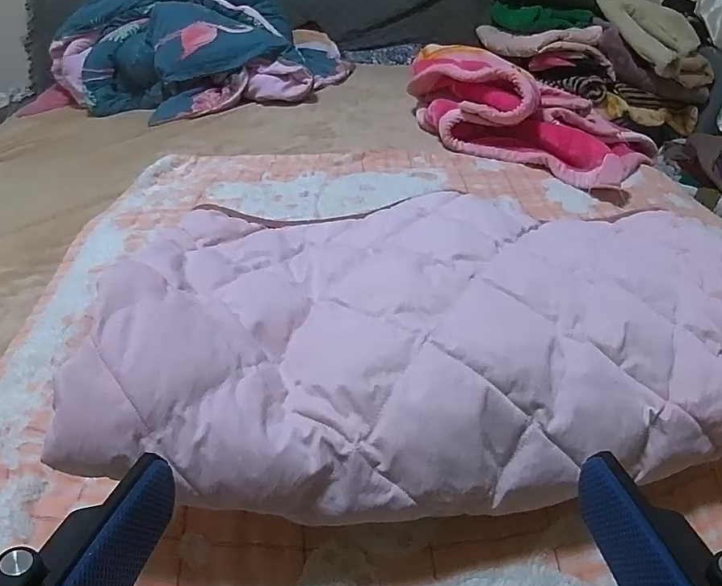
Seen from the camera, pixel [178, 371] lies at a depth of 231 millimetres.
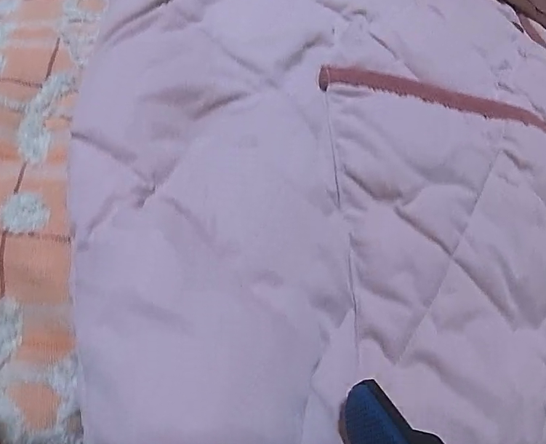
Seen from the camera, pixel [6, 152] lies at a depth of 148 millimetres.
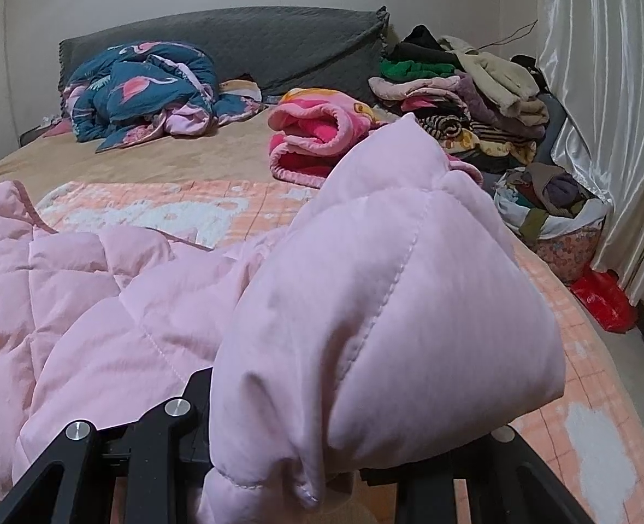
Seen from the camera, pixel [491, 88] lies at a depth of 1309 millimetres.
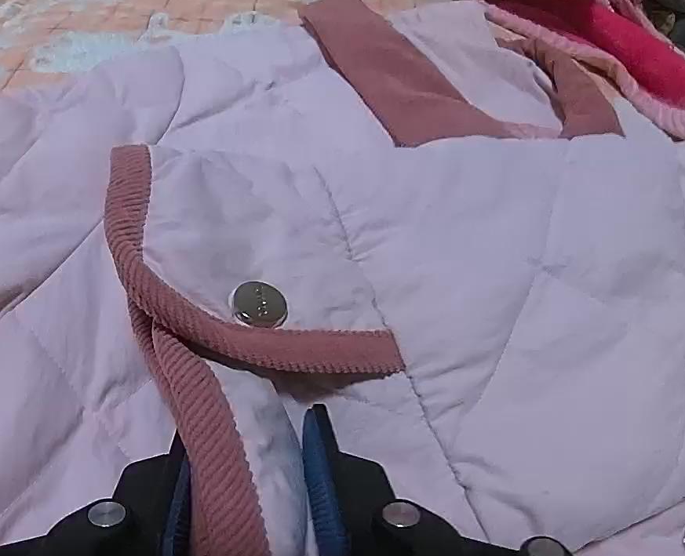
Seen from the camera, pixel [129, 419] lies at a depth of 116 millimetres.
